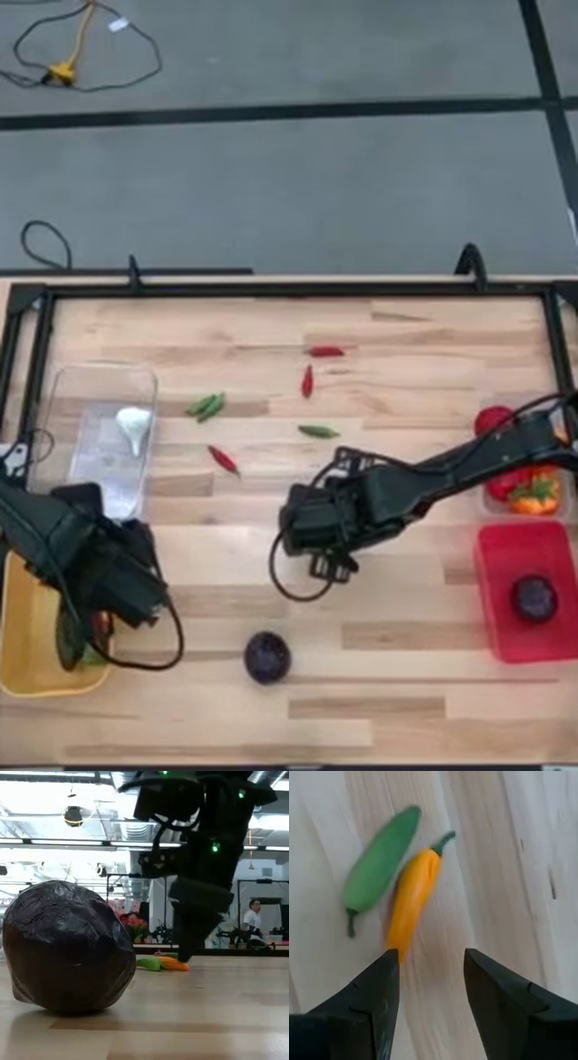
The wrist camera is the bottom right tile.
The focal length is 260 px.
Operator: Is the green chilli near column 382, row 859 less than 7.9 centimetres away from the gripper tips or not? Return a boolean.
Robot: True
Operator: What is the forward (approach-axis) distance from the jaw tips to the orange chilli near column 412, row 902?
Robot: 0.9 centimetres forward.
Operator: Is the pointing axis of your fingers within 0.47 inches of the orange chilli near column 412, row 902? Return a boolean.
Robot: False
